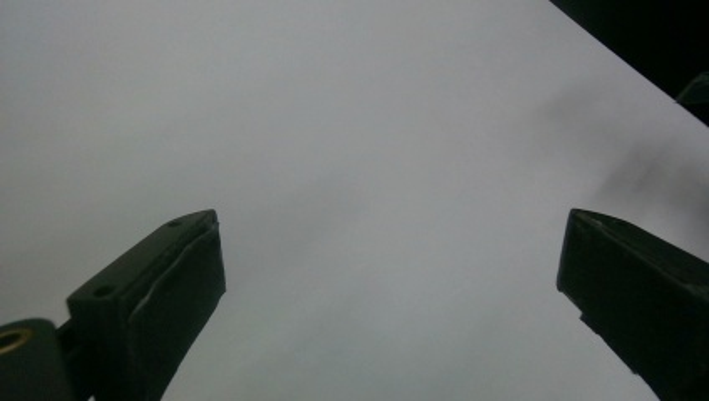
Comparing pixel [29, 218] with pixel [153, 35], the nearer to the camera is pixel [29, 218].
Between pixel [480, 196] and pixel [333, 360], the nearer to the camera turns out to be pixel [333, 360].
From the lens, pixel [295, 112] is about 27.0 centimetres away.
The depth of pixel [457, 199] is 27.1 centimetres.
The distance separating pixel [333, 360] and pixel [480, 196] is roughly 16.4 centimetres.
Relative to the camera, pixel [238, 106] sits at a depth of 25.8 centimetres.
